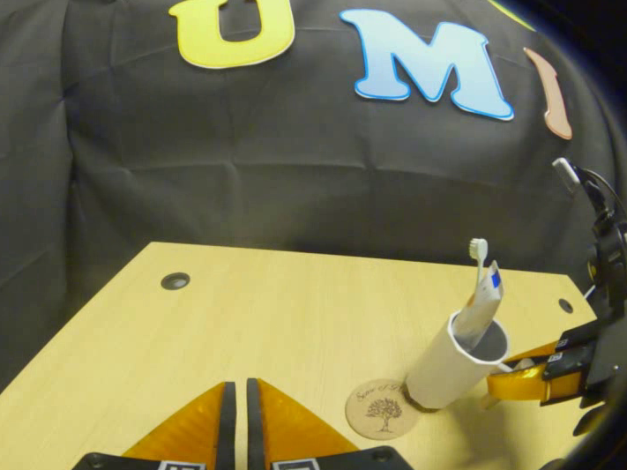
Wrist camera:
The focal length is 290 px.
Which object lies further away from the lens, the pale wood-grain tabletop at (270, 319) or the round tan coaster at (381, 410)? The pale wood-grain tabletop, I'd say.
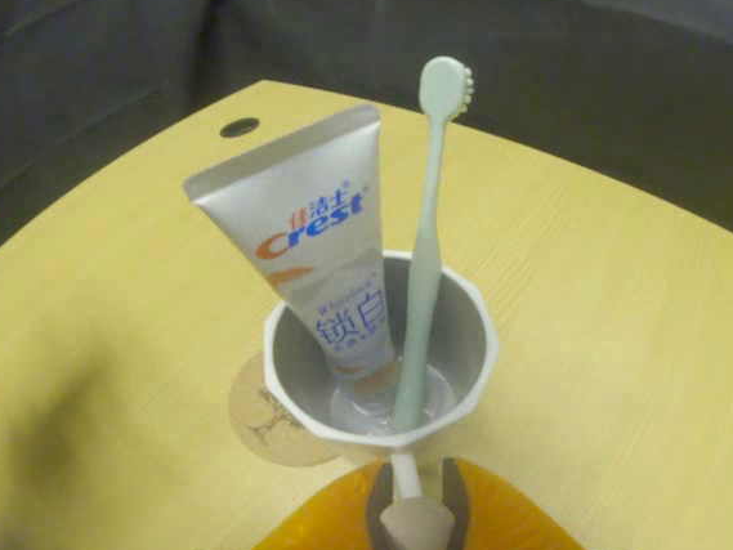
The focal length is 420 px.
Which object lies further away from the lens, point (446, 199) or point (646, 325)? Point (446, 199), I'd say.
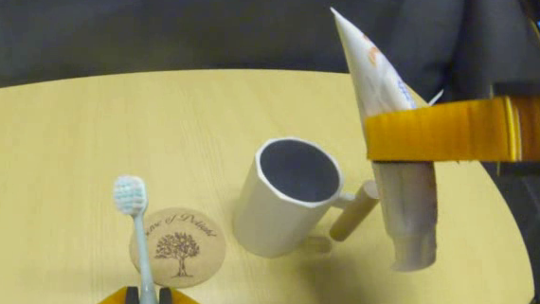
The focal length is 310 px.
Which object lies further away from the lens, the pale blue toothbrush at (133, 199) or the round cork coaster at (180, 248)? The round cork coaster, I'd say.
